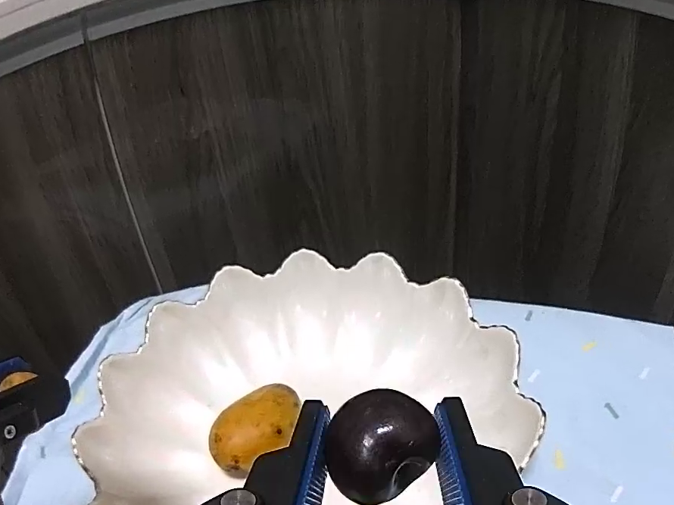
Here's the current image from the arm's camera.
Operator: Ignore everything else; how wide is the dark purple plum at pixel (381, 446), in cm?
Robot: 3 centimeters
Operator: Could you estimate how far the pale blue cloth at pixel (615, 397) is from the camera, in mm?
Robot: 322 millimeters
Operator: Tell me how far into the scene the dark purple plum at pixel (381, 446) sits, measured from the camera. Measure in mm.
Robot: 99 millimeters
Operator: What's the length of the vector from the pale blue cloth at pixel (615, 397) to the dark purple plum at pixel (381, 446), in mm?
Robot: 290 millimeters
